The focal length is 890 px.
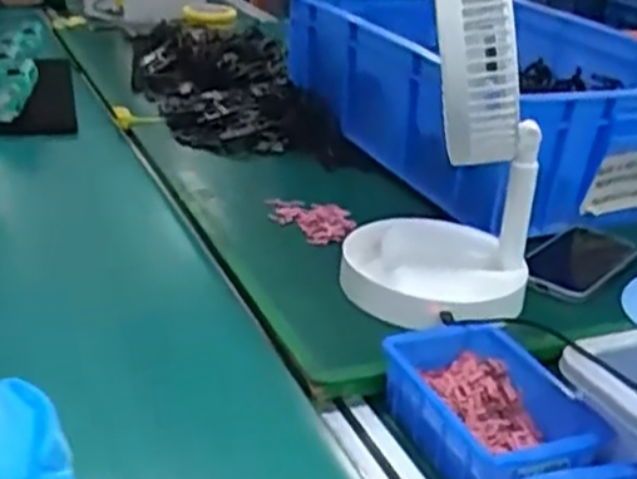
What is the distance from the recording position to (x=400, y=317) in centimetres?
70.6

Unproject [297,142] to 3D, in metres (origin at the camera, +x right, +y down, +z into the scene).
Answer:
(-0.023, -0.110, 1.005)

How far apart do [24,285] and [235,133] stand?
401mm

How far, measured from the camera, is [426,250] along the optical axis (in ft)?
2.489

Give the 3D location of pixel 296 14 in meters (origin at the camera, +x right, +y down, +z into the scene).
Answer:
(-0.025, -0.256, 1.008)

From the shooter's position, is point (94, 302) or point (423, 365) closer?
point (423, 365)

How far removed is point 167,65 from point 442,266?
1.876ft

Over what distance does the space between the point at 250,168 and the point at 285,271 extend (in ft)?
0.799

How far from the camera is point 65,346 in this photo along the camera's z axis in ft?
4.235

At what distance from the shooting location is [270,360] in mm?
1330

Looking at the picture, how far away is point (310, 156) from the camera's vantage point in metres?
0.994

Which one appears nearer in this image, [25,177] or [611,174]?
[611,174]

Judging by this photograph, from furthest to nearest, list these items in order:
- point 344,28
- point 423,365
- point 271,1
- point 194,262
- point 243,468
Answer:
point 271,1
point 243,468
point 194,262
point 344,28
point 423,365

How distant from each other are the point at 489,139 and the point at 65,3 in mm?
1126

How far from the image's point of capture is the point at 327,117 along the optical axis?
101.0 centimetres

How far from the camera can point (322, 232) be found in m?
0.827

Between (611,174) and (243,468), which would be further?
(243,468)

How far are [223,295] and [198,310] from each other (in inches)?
1.73

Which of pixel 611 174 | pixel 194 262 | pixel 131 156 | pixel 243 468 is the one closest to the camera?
pixel 611 174

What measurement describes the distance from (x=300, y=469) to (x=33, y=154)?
66.1 centimetres

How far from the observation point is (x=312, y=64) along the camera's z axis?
100.5 cm

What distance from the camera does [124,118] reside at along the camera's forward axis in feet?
3.436

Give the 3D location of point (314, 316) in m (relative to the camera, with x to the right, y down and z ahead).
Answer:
(-0.004, 0.067, 0.774)
